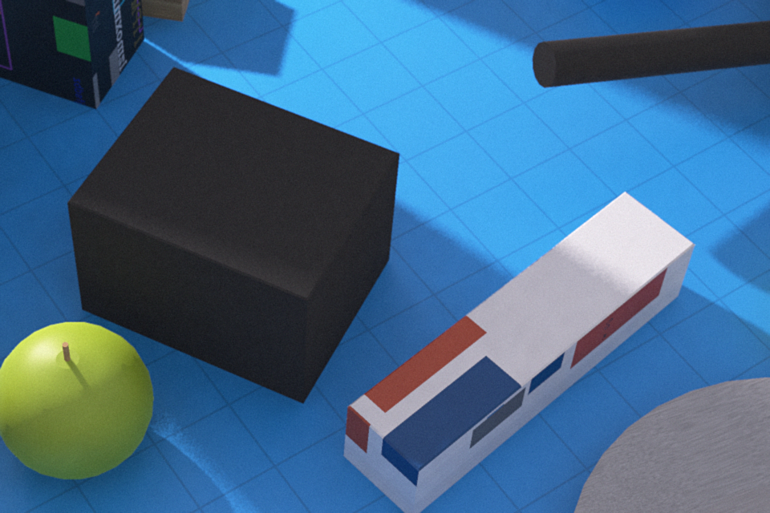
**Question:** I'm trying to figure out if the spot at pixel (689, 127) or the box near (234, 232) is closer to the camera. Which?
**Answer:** the box near (234, 232)

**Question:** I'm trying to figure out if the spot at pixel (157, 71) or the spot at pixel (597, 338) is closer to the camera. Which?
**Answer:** the spot at pixel (597, 338)

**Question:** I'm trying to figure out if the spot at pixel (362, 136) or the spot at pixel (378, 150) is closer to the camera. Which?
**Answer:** the spot at pixel (378, 150)

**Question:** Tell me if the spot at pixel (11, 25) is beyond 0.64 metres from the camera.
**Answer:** yes

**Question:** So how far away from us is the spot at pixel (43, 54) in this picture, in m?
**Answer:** 0.815 metres

